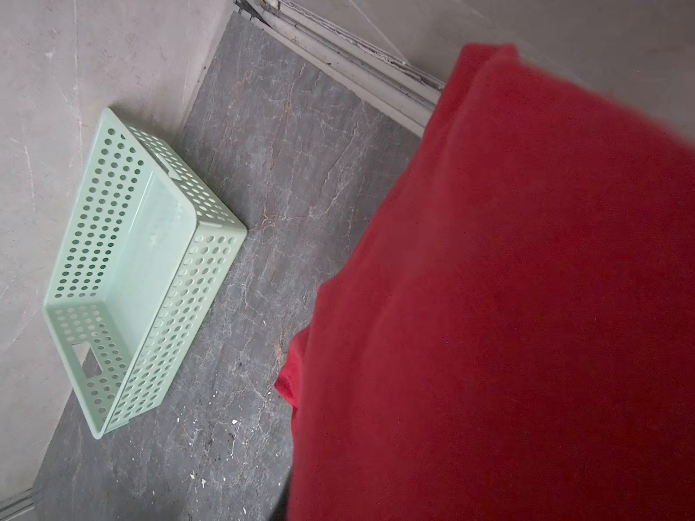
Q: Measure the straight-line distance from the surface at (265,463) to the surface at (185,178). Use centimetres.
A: 34.2 centimetres
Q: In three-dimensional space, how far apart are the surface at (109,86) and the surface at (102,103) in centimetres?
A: 2.2 centimetres
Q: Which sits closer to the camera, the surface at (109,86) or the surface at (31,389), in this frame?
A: the surface at (109,86)
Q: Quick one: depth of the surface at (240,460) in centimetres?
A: 37.3 centimetres
